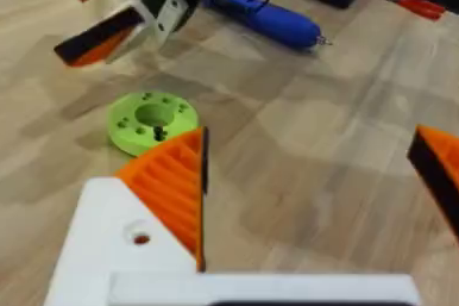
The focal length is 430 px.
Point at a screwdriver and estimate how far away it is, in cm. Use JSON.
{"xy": [271, 17], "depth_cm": 62.4}
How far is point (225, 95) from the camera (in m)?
0.51
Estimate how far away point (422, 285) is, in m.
0.34
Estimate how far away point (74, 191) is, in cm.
35.6
